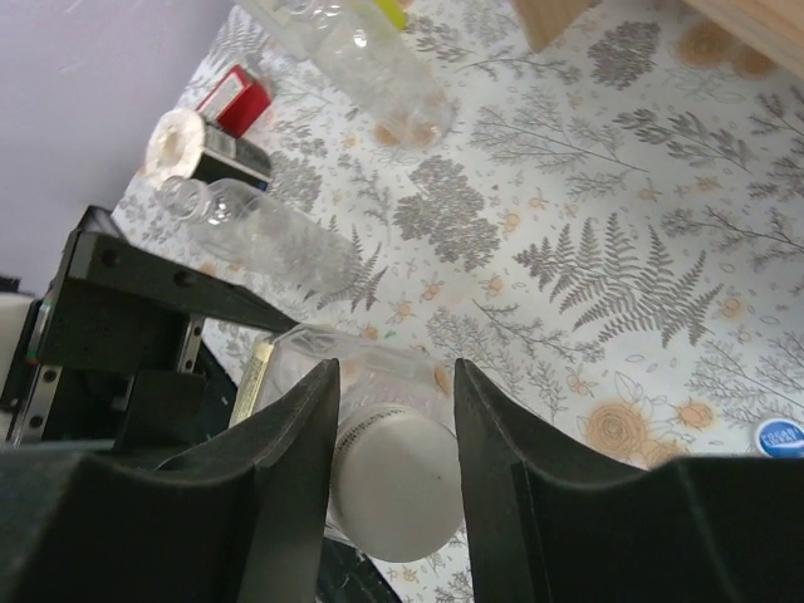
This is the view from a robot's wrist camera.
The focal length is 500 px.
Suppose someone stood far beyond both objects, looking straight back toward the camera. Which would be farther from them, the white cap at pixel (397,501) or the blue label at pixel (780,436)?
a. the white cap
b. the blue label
a
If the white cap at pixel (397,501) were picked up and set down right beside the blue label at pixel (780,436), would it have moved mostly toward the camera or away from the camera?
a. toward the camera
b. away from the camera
b
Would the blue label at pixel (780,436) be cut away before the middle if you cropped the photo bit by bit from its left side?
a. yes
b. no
b
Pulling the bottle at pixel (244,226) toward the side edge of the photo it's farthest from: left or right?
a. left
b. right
b
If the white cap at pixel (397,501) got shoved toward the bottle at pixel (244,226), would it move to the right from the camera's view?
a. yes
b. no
b
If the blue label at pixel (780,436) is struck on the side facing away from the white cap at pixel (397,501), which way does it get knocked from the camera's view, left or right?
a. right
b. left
b
